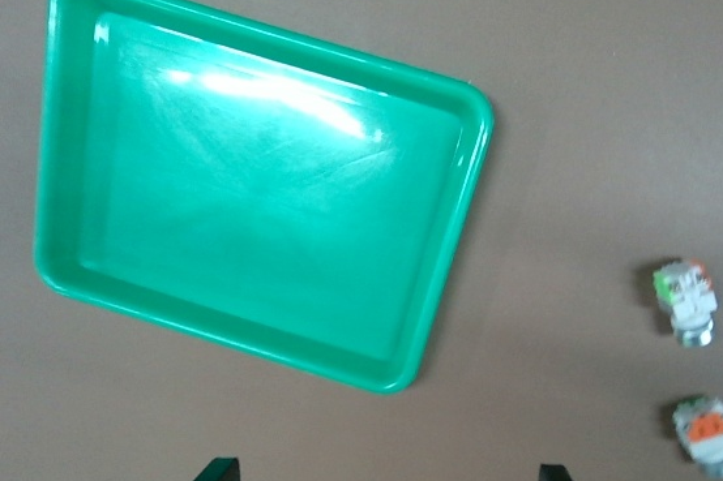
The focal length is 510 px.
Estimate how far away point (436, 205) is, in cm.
40.4
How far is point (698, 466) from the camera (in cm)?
44.6
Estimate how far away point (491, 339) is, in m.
0.43
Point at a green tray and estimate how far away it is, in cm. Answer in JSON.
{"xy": [260, 179], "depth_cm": 41.1}
